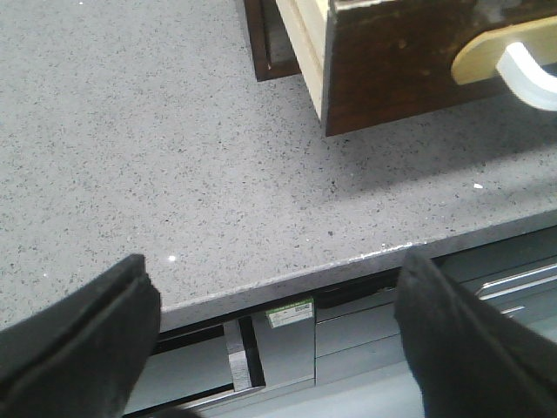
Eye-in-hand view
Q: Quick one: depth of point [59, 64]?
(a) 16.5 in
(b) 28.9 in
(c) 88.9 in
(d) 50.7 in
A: a
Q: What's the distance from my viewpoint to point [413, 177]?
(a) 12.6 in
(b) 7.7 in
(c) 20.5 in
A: a
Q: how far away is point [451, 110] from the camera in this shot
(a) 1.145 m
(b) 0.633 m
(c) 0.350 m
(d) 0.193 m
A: c
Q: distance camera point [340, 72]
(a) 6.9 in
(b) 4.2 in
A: a
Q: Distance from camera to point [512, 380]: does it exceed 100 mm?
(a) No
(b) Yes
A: a
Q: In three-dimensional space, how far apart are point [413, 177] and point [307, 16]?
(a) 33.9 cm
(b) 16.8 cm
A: b
